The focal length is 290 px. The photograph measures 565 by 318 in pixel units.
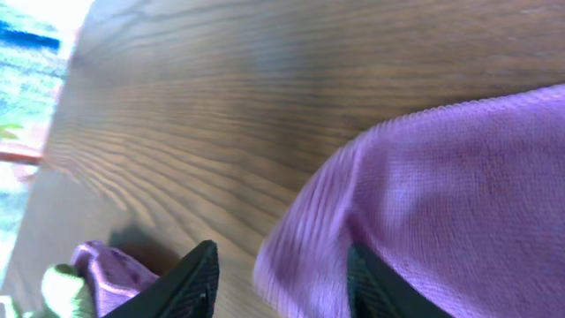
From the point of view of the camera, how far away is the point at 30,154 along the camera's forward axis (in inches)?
31.36

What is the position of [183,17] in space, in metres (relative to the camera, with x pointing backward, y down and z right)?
(-0.313, -0.154, -0.106)

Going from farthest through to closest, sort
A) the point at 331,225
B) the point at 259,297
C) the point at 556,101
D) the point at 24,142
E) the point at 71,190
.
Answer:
the point at 24,142 → the point at 71,190 → the point at 259,297 → the point at 331,225 → the point at 556,101

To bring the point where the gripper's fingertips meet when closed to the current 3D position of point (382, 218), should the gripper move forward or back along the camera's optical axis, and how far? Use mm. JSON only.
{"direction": "forward", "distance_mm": 39}

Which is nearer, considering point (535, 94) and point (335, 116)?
point (535, 94)

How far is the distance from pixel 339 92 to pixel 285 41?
6.5 cm

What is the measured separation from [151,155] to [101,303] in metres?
0.139

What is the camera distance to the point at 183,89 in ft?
0.913

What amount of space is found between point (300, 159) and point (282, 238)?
0.048 metres

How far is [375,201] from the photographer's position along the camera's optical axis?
0.138 m

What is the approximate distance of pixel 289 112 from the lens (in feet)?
0.608

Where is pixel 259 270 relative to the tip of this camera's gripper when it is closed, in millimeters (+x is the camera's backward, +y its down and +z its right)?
(-78, 33, -12)

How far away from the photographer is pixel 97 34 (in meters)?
0.521

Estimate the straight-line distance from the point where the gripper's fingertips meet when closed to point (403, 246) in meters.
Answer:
0.063

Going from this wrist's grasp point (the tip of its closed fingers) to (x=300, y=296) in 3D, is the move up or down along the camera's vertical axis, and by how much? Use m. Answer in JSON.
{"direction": "down", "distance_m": 0.039}

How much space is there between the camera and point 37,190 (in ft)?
1.829

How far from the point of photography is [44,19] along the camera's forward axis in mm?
778

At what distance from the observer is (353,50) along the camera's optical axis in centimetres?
16.4

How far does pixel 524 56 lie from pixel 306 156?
107mm

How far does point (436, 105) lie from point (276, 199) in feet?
0.328

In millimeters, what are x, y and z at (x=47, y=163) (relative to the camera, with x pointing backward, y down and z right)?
(-552, 12, -453)

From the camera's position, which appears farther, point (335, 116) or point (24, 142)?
point (24, 142)

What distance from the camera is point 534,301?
0.097m

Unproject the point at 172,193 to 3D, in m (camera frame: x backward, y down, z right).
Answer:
(-0.251, 0.032, -0.094)

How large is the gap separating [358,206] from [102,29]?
56.9 centimetres

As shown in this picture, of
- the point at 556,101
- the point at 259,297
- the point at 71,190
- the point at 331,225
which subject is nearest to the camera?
the point at 556,101
